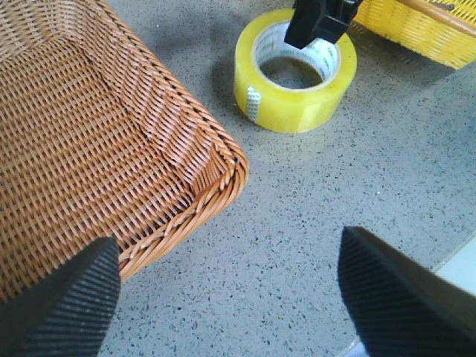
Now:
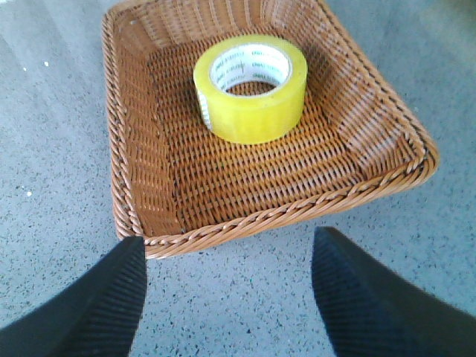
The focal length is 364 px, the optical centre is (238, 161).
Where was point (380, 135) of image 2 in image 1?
[196, 148]
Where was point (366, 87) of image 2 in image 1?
[171, 100]
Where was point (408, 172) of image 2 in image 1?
[222, 187]
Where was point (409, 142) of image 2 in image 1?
[220, 153]
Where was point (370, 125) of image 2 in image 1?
[185, 139]
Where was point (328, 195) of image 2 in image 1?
[141, 242]
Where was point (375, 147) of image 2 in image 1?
[195, 161]
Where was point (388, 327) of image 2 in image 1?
on the gripper
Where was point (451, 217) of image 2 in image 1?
[282, 210]
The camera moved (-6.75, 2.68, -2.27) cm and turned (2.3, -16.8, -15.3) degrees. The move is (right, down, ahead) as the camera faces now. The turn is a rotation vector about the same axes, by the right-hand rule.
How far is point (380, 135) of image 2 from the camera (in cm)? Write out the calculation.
In image 1: (196, 148)
Lens distortion: small
Without the rotation = (196, 148) rotated by (-2.3, 16.8, 15.3) degrees = (305, 166)
Disparity in x = 305 − 380 = -75 px
Pixels from centre = 305 − 238 = 67 px
Depth = (focal length × move right − pixels from centre × move ahead) ÷ disparity = (364 × (-6.75) − 67 × (-2.27)) ÷ (-75) = (-2457 − (-152.09)) ÷ (-75) = -2304.91 ÷ (-75) = 30.7 cm
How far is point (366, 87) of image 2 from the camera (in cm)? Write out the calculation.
In image 1: (171, 100)
Lens distortion: small
Without the rotation = (171, 100) rotated by (-2.3, 16.8, 15.3) degrees = (294, 114)
Disparity in x = 294 − 366 = -72 px
Pixels from centre = 294 − 238 = 56 px
Depth = (focal length × move right − pixels from centre × move ahead) ÷ disparity = (364 × (-6.75) − 56 × (-2.27)) ÷ (-72) = (-2457 − (-127.12)) ÷ (-72) = -2329.88 ÷ (-72) = 32.4 cm
